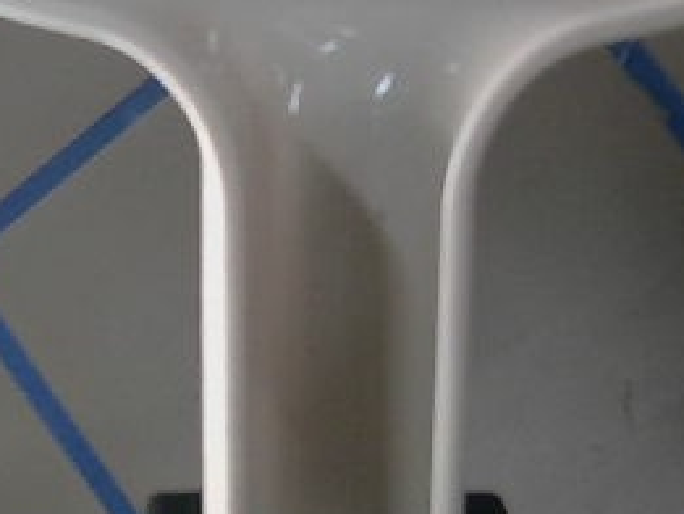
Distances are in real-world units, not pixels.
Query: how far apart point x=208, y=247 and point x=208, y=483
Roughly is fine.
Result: 1 inch
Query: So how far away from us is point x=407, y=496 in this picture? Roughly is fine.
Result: 5 inches
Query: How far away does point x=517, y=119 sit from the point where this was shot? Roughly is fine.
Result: 16 inches
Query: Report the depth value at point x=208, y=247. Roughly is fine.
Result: 6 inches
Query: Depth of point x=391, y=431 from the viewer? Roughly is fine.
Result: 6 inches
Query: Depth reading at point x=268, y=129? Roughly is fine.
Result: 6 inches
